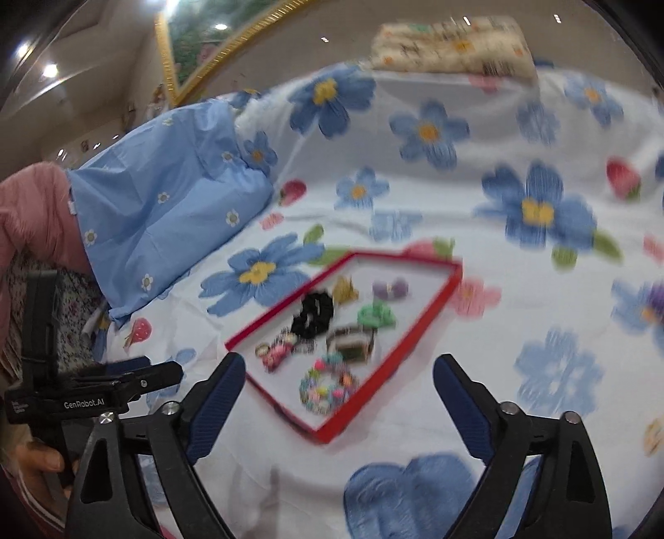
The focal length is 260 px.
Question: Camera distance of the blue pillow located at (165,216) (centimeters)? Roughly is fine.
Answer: 64 cm

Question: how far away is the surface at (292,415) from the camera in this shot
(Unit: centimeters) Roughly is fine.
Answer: 20 cm

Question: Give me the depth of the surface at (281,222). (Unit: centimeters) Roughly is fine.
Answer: 68 cm

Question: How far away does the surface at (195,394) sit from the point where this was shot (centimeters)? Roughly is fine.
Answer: 8 cm

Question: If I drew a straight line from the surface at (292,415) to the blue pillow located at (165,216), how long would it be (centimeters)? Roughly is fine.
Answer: 74 cm

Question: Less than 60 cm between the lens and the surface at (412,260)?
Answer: Yes

